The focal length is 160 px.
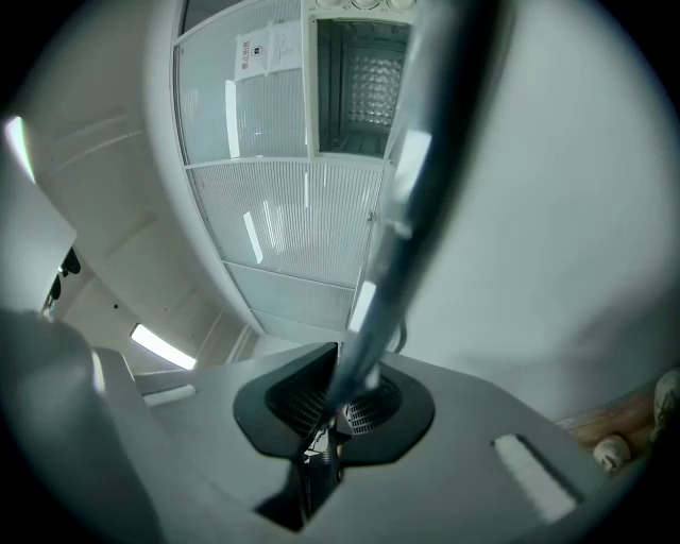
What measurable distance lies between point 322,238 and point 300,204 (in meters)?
0.300

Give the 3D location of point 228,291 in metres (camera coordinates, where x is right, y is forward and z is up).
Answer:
(-1.721, 2.167, -0.368)

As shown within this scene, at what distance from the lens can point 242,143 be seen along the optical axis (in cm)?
78.1

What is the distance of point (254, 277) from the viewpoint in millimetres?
1748

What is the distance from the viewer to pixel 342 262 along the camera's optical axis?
1.335 metres

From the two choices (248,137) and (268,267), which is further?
(268,267)

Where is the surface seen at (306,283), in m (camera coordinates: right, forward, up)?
(-0.352, 1.614, -0.157)

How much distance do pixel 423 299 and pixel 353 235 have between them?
0.971m

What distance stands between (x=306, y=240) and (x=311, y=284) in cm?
53.2

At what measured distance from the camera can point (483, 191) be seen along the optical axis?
0.106 metres

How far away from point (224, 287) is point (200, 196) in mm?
1484

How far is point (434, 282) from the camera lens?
0.591ft

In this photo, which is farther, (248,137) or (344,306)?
(344,306)

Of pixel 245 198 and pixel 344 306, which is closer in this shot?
pixel 245 198

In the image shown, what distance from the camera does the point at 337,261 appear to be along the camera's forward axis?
1341mm

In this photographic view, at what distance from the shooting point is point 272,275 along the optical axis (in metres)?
1.647

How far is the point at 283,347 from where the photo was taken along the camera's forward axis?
10.322ft

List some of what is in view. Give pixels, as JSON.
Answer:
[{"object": "rod", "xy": [410, 181]}, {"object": "toaster oven", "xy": [361, 74]}]
